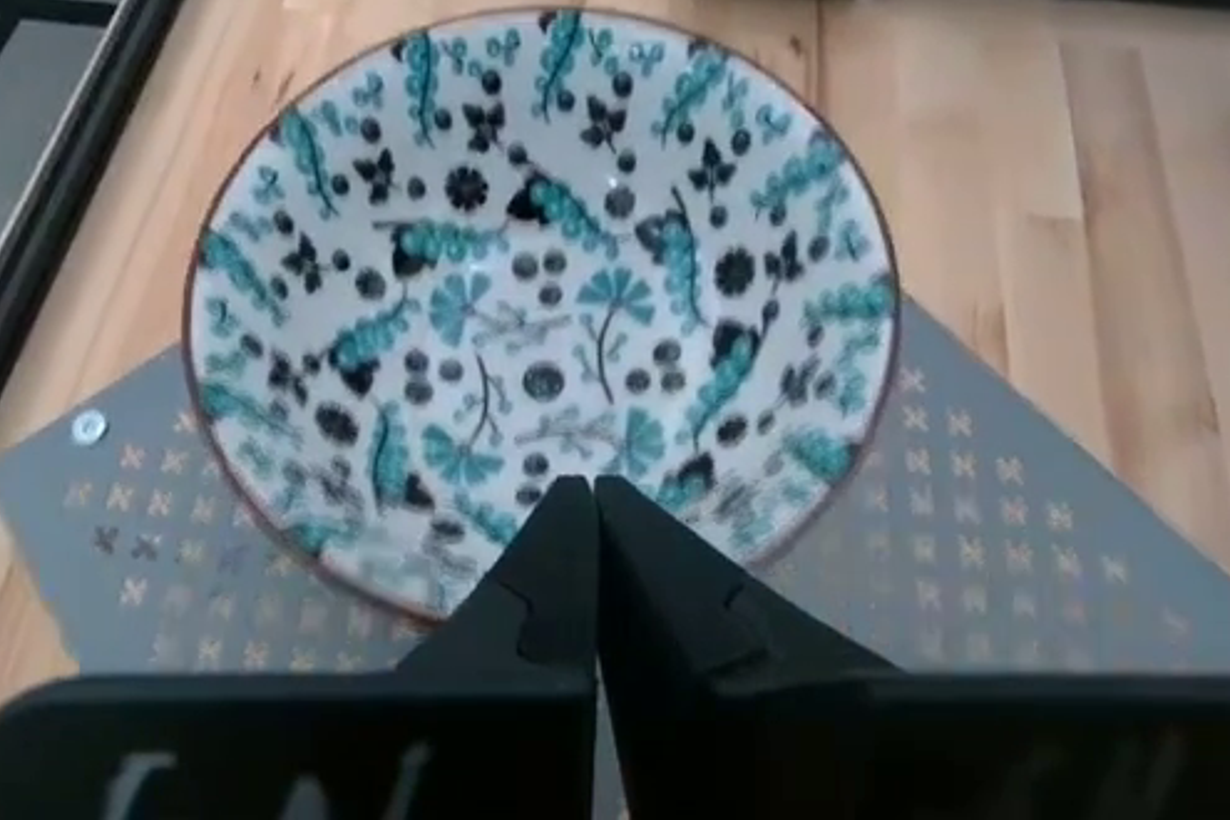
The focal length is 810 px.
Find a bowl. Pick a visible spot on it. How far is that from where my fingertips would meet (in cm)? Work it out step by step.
Where the fingertips would meet: at (598, 521), depth ≈ 11.0 cm
Bowl: at (542, 282), depth ≈ 18.0 cm
Ahead = object depth - fingertip depth = 18.0 - 11.0 = 7.0 cm
Right of the fingertips ≈ -0.6 cm
Down from the fingertips ≈ -4.1 cm
Total distance = √(ahead² + right² + down²) = √(7.0² + (-0.6)² + (-4.1)²) = 8.1 cm
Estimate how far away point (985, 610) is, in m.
0.191
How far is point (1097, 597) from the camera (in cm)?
19.2
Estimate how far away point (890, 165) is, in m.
0.430
